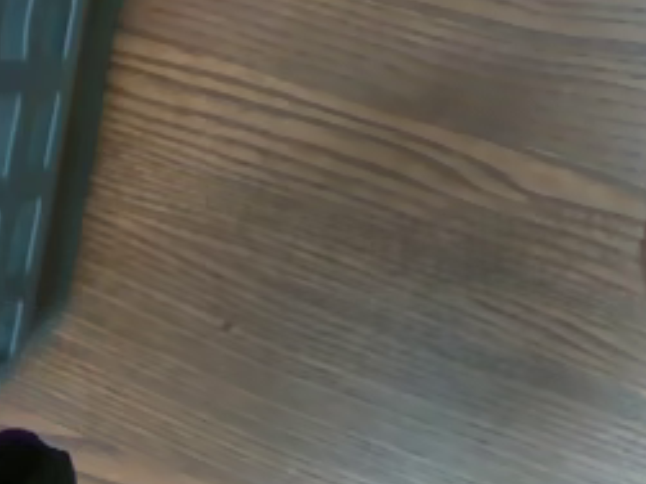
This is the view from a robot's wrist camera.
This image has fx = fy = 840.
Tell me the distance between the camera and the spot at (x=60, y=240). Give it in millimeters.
341 mm.
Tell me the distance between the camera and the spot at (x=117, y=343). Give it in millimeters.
352 mm.
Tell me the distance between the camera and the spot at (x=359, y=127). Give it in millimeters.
301 mm.
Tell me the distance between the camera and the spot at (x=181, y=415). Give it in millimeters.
348 mm.
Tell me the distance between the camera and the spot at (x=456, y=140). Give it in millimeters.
289 mm.
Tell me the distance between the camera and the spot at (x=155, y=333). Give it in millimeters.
345 mm.
